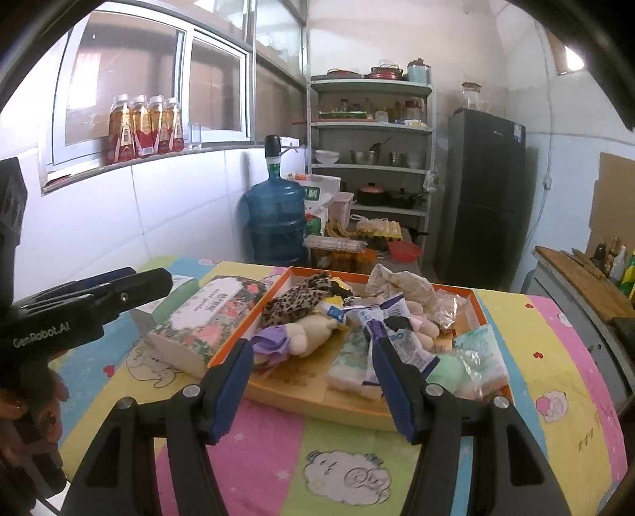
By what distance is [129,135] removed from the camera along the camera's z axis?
389 mm

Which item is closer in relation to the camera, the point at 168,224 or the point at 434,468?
the point at 434,468

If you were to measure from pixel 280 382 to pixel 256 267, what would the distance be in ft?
0.946

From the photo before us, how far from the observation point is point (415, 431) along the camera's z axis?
0.060 metres

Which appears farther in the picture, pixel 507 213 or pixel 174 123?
pixel 507 213

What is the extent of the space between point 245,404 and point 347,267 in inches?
34.15

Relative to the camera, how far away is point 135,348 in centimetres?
26.7

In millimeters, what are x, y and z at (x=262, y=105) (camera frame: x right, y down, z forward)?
(-338, -1114, 1271)

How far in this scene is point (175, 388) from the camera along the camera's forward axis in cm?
22.0

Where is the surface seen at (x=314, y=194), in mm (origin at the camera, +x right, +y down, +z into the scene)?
(2, -470, 1324)

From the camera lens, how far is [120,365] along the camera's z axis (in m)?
0.235

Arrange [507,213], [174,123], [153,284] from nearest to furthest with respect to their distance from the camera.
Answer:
[153,284], [174,123], [507,213]

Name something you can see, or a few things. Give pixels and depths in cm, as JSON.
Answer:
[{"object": "orange tray", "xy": [479, 315], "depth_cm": 27.8}, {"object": "striped cloth", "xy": [516, 337], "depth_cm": 26.1}, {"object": "plush toy", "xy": [313, 331], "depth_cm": 25.0}]

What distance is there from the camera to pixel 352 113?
156.4 cm

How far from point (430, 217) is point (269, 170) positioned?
1.654 m

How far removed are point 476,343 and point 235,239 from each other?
0.968 meters

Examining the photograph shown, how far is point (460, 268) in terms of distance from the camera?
1725 mm

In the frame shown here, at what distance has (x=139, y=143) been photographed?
0.430 metres
